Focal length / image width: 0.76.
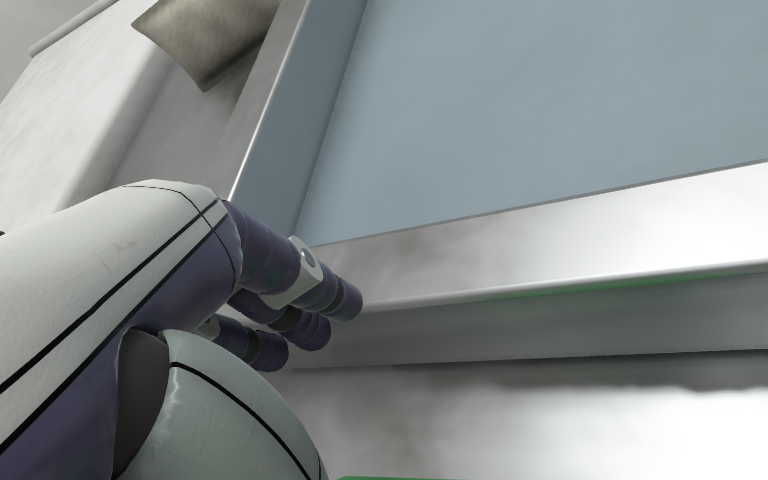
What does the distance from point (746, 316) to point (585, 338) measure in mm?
69

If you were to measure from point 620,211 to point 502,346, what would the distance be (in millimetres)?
98

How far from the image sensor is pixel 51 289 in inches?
2.78

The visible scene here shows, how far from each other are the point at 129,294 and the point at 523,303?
20.6 cm

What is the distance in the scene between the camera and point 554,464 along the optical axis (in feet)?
0.930

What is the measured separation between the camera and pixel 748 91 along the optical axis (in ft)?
1.069

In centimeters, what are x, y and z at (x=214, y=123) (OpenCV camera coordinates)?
(-20.5, -14.1, 71.5)

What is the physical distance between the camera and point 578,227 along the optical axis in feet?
0.842

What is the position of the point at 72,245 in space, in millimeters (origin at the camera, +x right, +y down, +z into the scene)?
(-43, 1, 82)

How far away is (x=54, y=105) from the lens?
0.992m

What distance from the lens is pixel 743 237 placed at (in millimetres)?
215

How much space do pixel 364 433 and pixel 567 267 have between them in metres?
0.173

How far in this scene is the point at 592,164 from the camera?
35.9cm

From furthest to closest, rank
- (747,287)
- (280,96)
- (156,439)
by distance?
1. (280,96)
2. (747,287)
3. (156,439)

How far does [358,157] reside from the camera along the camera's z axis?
0.499 meters

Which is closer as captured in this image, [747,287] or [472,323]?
[747,287]

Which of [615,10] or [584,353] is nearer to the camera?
[584,353]

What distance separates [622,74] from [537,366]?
0.202 meters

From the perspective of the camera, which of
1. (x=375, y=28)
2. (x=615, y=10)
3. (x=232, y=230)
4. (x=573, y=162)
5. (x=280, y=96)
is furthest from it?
(x=375, y=28)

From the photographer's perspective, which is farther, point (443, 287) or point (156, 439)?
point (443, 287)

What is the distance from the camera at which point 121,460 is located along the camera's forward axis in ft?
0.243

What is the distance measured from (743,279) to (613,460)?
106mm

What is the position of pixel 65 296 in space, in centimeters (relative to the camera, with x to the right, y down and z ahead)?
(-3.9, 0.7, 7.1)
